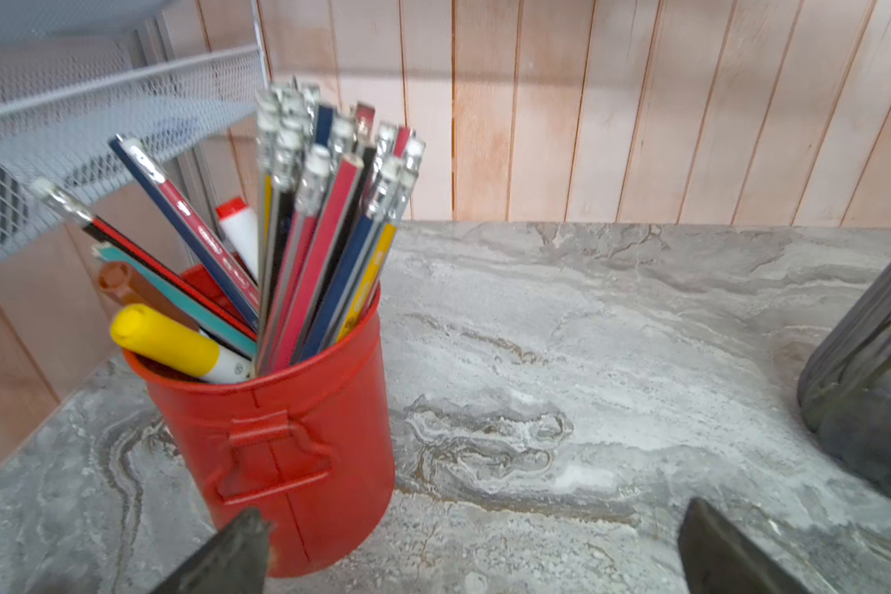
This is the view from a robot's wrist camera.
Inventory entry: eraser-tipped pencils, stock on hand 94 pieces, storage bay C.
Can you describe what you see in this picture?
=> A red container full of pencils and markers stands on a grey marbled surface, with a wood-panelled wall behind it and a white mesh shelf at the upper left.
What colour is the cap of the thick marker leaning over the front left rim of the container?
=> Bright yellow
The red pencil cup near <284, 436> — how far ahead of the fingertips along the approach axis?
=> Around 4.7 centimeters
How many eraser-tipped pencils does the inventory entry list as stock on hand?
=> The entry lists 94 pieces in stock.
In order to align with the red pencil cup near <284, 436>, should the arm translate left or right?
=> Left
